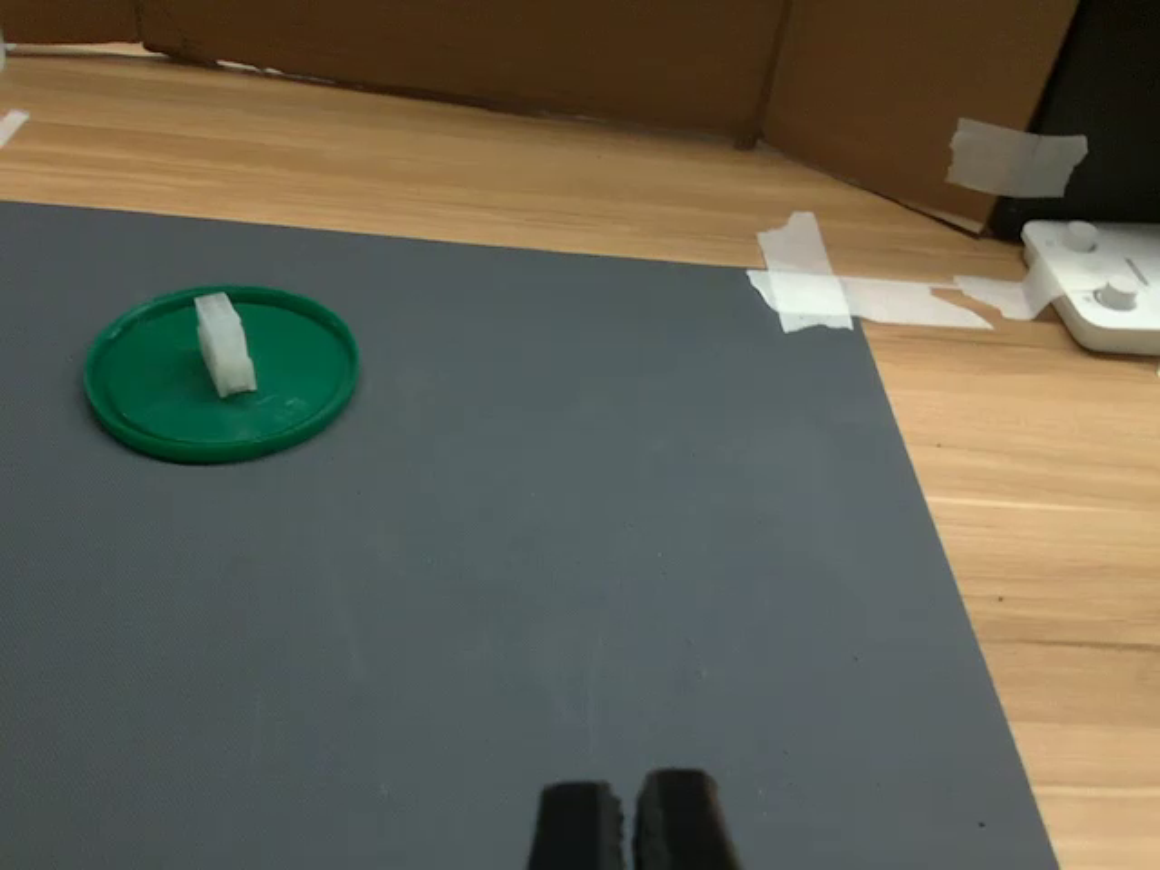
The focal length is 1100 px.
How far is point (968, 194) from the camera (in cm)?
51.2
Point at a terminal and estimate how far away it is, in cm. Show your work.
Position in the image: (222, 345)
Opposite edges: (210, 293), (236, 393)
Apparent size = √((236 - 210)² + (393 - 293)²) = 103 px
Real size ≈ 3.5 cm
Depth = focal length · real size / apparent size = 1100 · 3.5 / 103 = 37.4 cm
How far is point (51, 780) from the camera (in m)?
0.264
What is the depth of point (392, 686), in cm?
29.5
